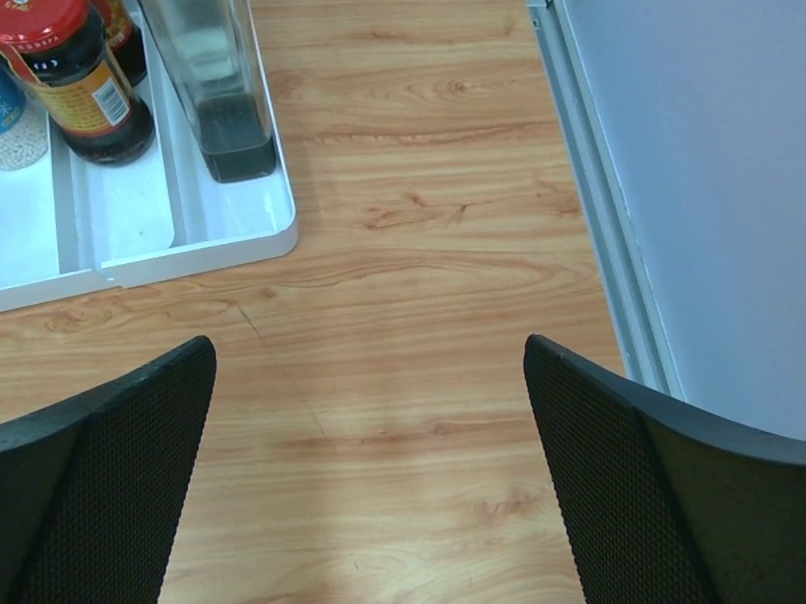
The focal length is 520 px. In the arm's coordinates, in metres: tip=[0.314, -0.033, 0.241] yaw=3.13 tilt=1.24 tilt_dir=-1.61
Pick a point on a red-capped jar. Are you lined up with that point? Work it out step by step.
Red-capped jar: at (31, 11)
Spot straight below the gripper: (352, 431)
Gap right in the image ~ -0.187 m
Gap up in the image ~ 0.214 m
Image right, in the arm's axes = (cos(yaw), sin(yaw)) = (cos(3.13), sin(3.13)) = (-1.000, 0.012)
Image up, in the arm's axes = (-sin(yaw), cos(yaw)) = (-0.012, -1.000)
Move = gap right * image right + gap up * image up = -0.187 * (-1.000, 0.012) + 0.214 * (-0.012, -1.000) = (0.184, -0.216) m
Target = tip + move = (0.314, -0.033) + (0.184, -0.216) = (0.498, -0.249) m
Distance to move = sqrt(0.184**2 + (-0.216)**2) = 0.284 m
Lined up (within 0.02 m)? 0.284 >= 0.02, so no
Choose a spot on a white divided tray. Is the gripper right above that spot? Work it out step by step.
White divided tray: at (61, 227)
Spot straight below the gripper: (352, 431)
Gap right in the image ~ -0.212 m
Gap up in the image ~ 0.138 m
Image right, in the arm's axes = (cos(yaw), sin(yaw)) = (cos(3.13), sin(3.13)) = (-1.000, 0.012)
Image up, in the arm's axes = (-sin(yaw), cos(yaw)) = (-0.012, -1.000)
Move = gap right * image right + gap up * image up = -0.212 * (-1.000, 0.012) + 0.138 * (-0.012, -1.000) = (0.210, -0.141) m
Target = tip + move = (0.314, -0.033) + (0.210, -0.141) = (0.524, -0.174) m
Distance to move = sqrt(0.210**2 + (-0.141)**2) = 0.253 m
Lined up (within 0.02 m)? 0.253 >= 0.02, so no
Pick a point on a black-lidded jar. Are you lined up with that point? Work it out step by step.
Black-lidded jar: at (123, 34)
Spot straight below the gripper: (352, 431)
Gap right in the image ~ -0.181 m
Gap up in the image ~ 0.287 m
Image right, in the arm's axes = (cos(yaw), sin(yaw)) = (cos(3.13), sin(3.13)) = (-1.000, 0.012)
Image up, in the arm's axes = (-sin(yaw), cos(yaw)) = (-0.012, -1.000)
Move = gap right * image right + gap up * image up = -0.181 * (-1.000, 0.012) + 0.287 * (-0.012, -1.000) = (0.178, -0.289) m
Target = tip + move = (0.314, -0.033) + (0.178, -0.289) = (0.492, -0.322) m
Distance to move = sqrt(0.178**2 + (-0.289)**2) = 0.339 m
Lined up (within 0.02 m)? 0.339 >= 0.02, so no
